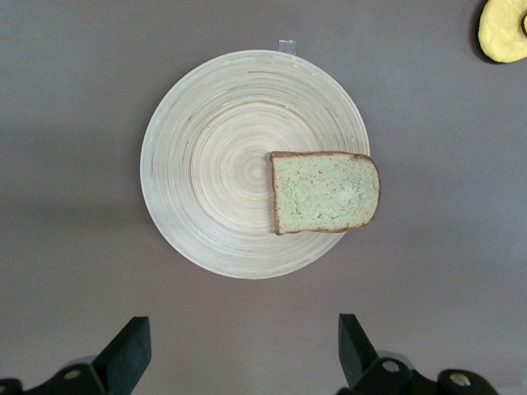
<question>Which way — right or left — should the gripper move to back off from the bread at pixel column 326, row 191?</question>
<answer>Left.</answer>
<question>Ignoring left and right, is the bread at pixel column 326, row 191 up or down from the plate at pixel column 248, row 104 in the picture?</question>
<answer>Down.</answer>
